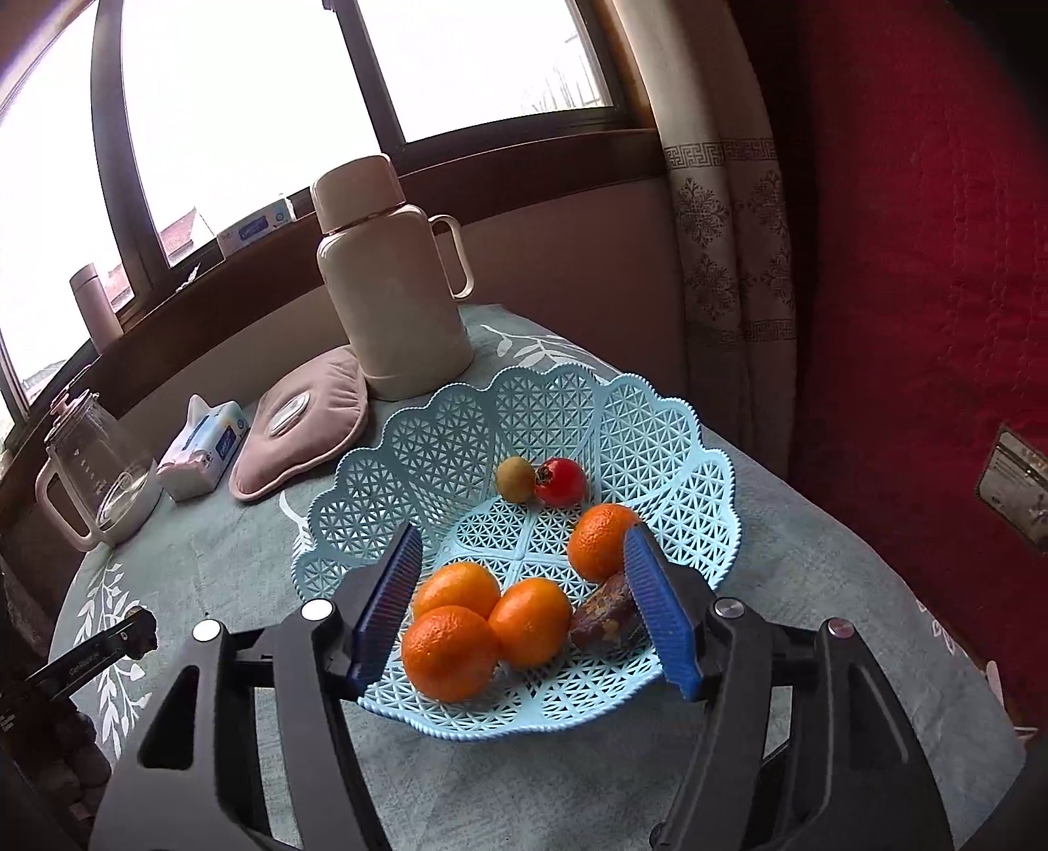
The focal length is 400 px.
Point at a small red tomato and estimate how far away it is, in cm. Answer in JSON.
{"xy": [558, 480], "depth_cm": 22.4}
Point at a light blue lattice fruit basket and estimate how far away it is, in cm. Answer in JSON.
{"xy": [638, 447], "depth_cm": 22.3}
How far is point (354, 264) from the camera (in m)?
0.33
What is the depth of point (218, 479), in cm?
37.0
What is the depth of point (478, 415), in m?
0.27
